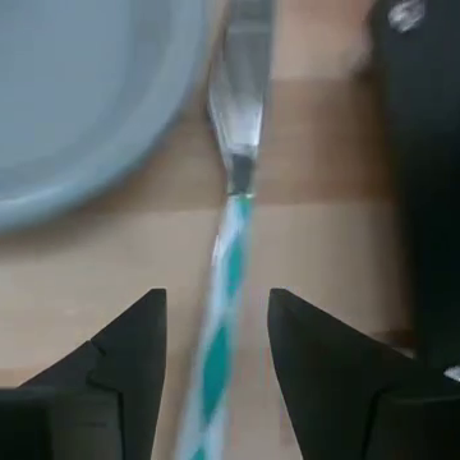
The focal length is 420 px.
For the fingers to line up with the teal-handled knife, the hand should shift 0.9 centimeters right.
Aligning the fingers with the teal-handled knife, as seen in the wrist camera, takes a vertical move of 5.9 centimeters up.
In the pointing direction, the distance still to close between the jaws and the teal-handled knife is 4.8 centimeters.
